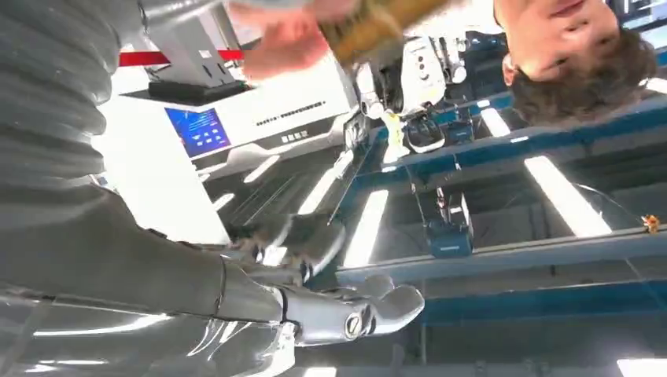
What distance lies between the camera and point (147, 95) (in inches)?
44.00

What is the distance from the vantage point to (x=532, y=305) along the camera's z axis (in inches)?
75.67

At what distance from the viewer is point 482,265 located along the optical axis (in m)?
2.318

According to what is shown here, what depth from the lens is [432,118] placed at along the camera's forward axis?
80.99 inches

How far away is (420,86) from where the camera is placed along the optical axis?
1803 mm

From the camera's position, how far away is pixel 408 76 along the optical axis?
177.6cm

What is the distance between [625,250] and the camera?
202.1 centimetres

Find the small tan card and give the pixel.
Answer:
(376, 22)

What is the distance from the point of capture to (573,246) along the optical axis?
210.2 cm
